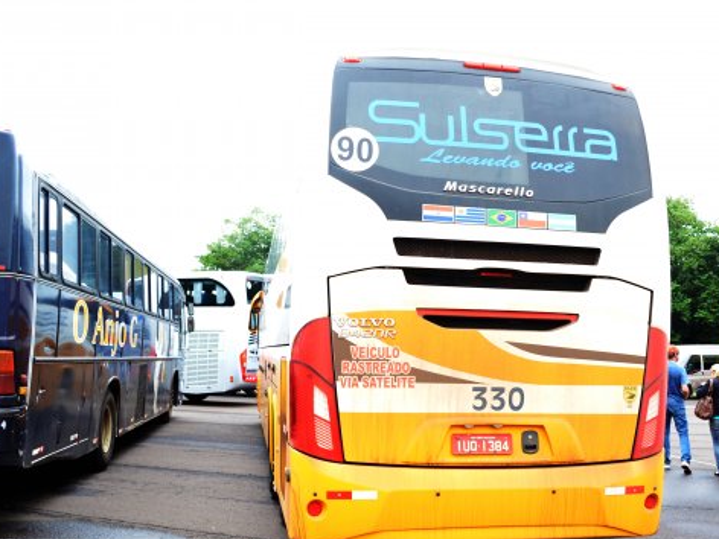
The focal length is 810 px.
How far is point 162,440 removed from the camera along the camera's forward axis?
14.7 m

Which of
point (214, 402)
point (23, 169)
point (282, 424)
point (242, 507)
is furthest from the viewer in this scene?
point (214, 402)

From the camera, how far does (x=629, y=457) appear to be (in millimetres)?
5301

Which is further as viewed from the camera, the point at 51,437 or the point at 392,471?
the point at 51,437

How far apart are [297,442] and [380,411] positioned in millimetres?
591

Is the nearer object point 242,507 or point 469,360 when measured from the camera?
point 469,360

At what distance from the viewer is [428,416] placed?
16.6 feet

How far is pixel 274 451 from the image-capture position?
7269mm

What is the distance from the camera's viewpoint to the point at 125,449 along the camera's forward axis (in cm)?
1330

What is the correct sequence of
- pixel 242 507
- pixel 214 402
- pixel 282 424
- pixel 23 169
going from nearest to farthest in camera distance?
pixel 282 424, pixel 23 169, pixel 242 507, pixel 214 402

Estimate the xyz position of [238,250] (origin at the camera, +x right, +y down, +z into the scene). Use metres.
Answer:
(-10.45, -1.65, 70.54)

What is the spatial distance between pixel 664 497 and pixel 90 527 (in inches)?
257

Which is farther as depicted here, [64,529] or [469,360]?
[64,529]

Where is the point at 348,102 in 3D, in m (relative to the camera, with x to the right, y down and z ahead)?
(-0.07, -1.09, 5.29)

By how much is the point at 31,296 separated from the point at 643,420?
17.1 ft

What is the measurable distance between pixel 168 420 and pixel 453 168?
14.7 m

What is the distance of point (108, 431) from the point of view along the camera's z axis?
1091cm

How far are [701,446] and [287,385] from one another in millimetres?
13330

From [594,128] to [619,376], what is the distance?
5.68 feet

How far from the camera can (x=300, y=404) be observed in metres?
5.12

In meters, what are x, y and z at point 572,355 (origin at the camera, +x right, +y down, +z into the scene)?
(1.39, 0.56, 5.24)

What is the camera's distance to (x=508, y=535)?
196 inches

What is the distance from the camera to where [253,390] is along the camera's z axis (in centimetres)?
3056
